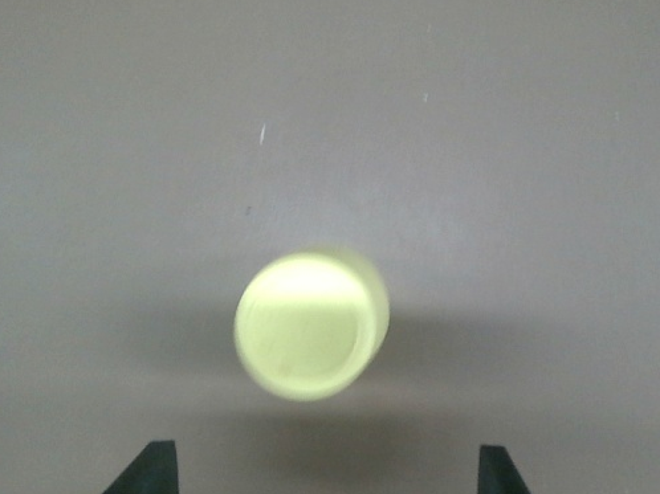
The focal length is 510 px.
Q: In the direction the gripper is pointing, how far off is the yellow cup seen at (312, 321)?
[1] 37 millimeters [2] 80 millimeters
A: [1]
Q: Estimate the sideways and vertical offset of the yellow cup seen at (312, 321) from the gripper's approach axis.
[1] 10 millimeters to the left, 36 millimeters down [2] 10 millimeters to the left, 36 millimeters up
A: [2]
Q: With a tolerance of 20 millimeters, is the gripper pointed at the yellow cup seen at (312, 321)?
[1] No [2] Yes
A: [1]
